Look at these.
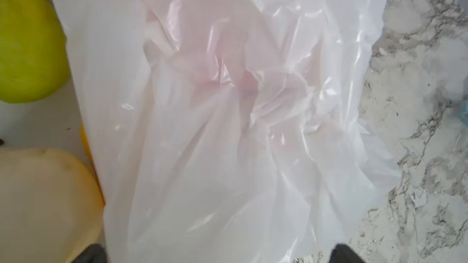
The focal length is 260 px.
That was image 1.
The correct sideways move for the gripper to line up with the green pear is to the left.
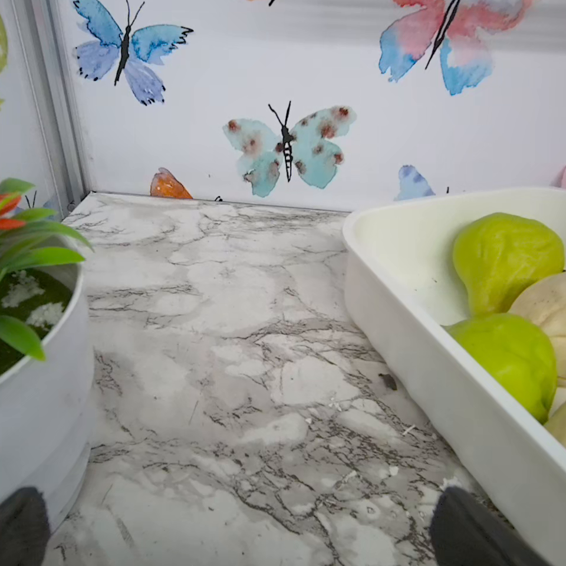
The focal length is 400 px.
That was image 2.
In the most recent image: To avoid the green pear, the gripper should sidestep left.
